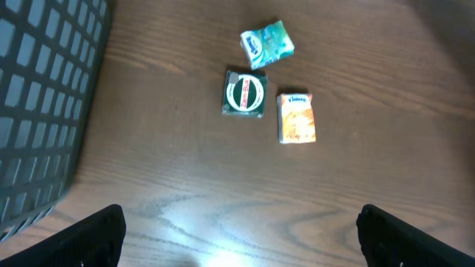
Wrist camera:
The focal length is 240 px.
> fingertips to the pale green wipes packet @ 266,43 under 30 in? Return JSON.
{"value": true}
